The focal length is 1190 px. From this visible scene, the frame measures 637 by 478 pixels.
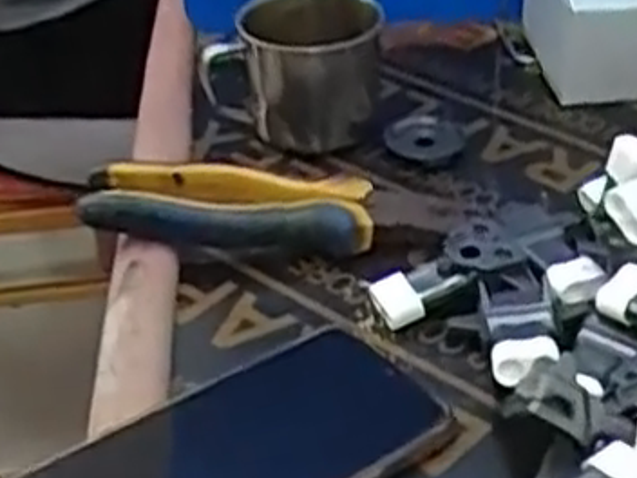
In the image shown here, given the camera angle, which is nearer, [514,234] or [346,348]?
[346,348]

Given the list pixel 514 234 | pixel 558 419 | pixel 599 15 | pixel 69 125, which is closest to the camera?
pixel 558 419

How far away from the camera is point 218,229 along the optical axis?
546mm

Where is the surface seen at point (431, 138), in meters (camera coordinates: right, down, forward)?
(0.060, -0.053, 0.628)

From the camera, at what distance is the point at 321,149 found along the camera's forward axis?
62.6cm

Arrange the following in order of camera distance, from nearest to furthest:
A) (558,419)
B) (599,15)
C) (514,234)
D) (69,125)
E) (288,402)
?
1. (558,419)
2. (288,402)
3. (514,234)
4. (599,15)
5. (69,125)

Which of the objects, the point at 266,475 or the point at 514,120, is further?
the point at 514,120

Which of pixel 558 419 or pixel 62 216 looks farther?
pixel 62 216

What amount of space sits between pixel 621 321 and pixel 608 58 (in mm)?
213

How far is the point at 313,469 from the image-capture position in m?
0.479

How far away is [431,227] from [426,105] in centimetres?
12.1

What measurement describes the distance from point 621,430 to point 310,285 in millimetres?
165

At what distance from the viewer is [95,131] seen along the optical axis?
1043 mm

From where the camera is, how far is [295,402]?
46.8 centimetres

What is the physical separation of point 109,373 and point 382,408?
11.4cm

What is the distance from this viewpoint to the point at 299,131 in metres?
0.650

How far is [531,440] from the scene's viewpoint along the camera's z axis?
45.8 cm

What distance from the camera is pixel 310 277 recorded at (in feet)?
1.781

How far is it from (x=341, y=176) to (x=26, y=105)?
0.635 m

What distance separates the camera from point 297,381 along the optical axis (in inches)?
18.43

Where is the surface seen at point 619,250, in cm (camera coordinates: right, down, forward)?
(12.5, 0.5, 49.2)

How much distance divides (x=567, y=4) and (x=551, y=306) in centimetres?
22.0

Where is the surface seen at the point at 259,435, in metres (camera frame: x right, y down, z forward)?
(-0.023, 0.077, 0.466)
